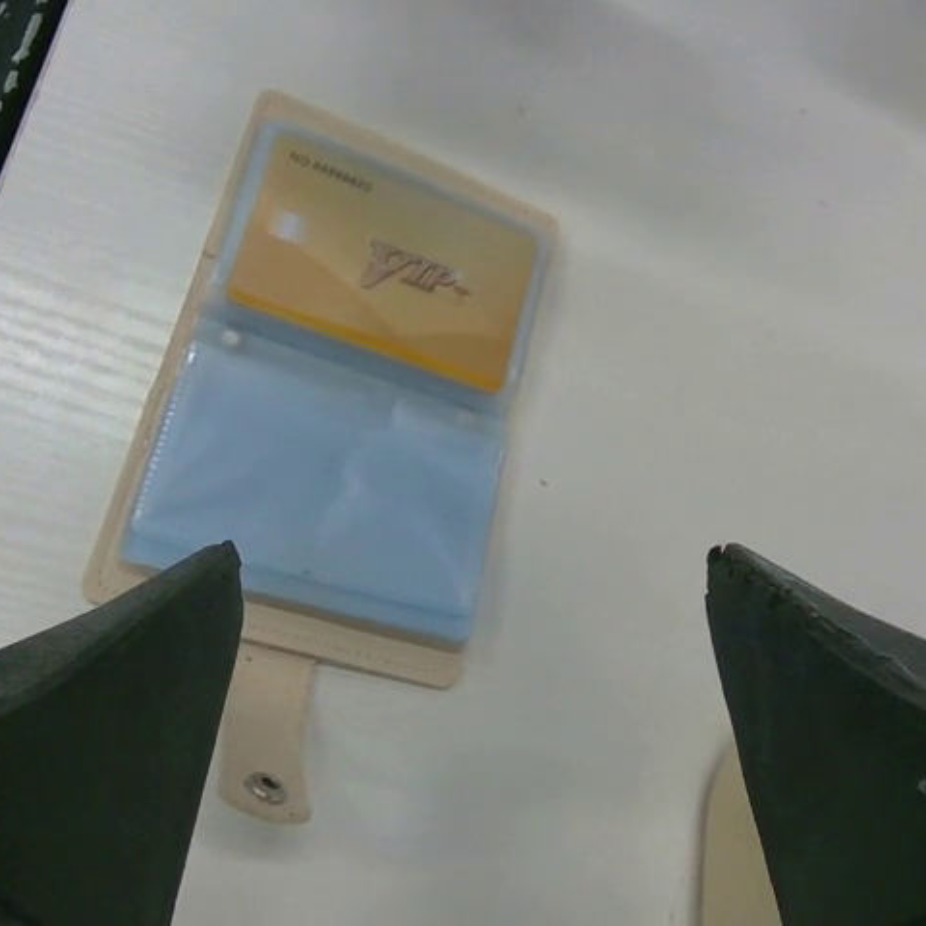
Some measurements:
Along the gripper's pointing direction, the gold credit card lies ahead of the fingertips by 121 mm.
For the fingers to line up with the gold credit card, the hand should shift 30 mm left.
